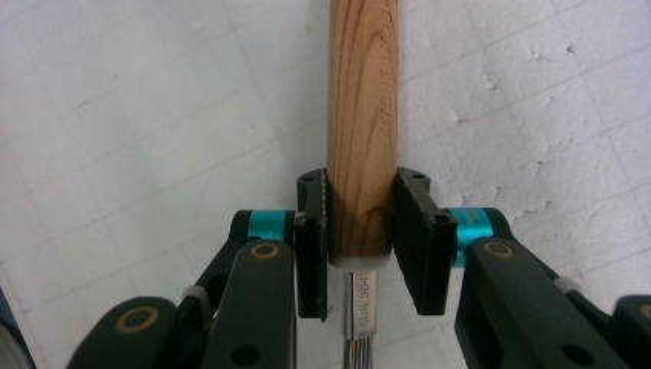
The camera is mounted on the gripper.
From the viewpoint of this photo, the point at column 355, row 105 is 8.5 centimeters away.
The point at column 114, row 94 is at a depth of 11.2 centimeters.
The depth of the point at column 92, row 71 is 11.3 centimeters.
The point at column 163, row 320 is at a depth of 4.9 centimeters.
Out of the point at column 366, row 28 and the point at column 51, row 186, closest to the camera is the point at column 366, row 28.
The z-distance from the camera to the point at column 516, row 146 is 9.8 centimeters.
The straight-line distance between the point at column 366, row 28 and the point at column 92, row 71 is 9.4 centimeters.
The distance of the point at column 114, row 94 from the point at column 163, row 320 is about 9.4 centimeters.
